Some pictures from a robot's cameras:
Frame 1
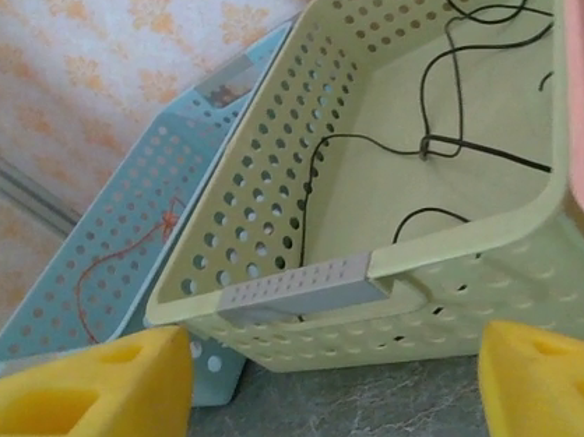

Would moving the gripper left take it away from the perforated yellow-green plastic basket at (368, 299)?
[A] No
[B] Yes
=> B
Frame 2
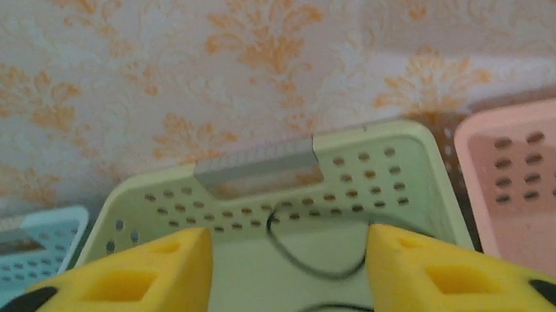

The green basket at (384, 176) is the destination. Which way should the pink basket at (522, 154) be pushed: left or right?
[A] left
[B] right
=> A
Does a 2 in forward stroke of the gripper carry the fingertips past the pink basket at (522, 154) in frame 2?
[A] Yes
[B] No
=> B
